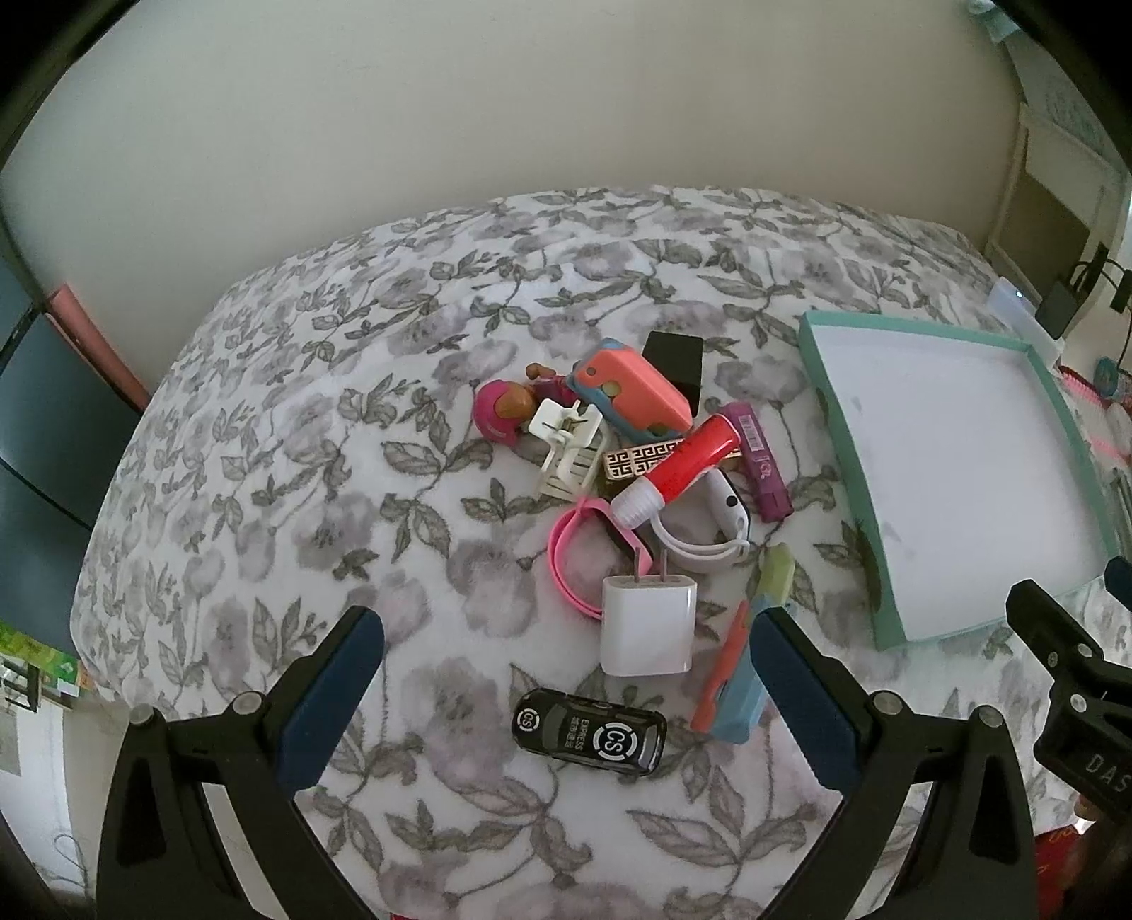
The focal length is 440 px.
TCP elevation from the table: 3.7 in.
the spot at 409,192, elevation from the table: 1.4 in.
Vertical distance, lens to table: 8.8 in.
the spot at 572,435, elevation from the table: 1.6 in.
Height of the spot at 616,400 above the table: 1.3 in.
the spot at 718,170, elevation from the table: 0.6 in.
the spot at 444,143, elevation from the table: 3.7 in.
